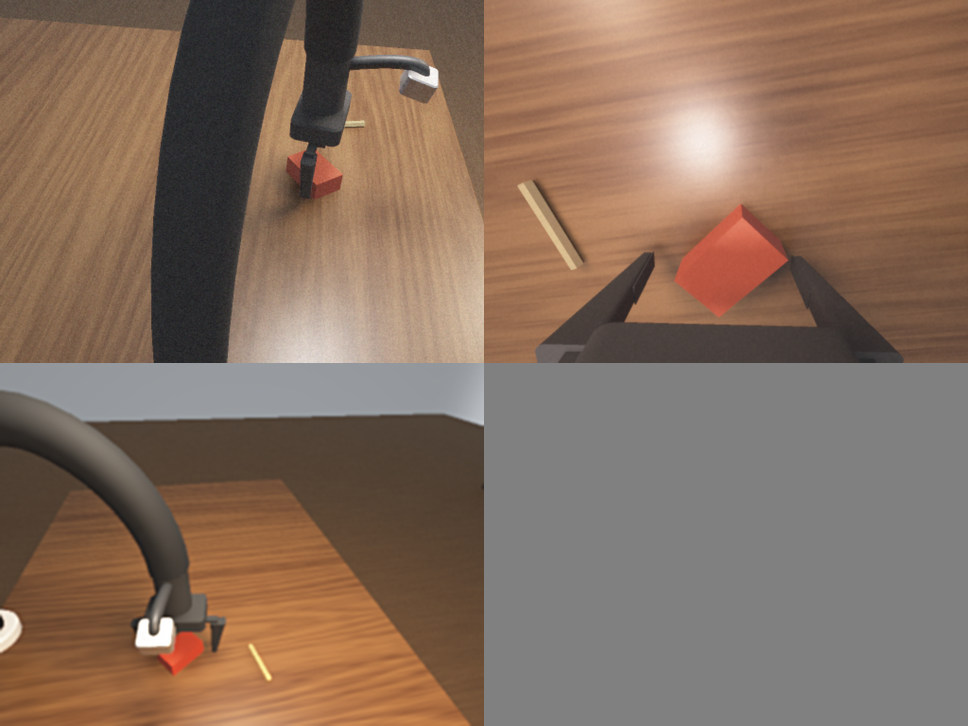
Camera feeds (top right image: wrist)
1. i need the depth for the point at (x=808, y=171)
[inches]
Close to 5.8 in.
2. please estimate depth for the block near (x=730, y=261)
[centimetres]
Around 13.8 cm.
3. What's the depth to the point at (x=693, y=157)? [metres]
The point at (x=693, y=157) sits about 0.147 m away.
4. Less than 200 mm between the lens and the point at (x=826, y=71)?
yes
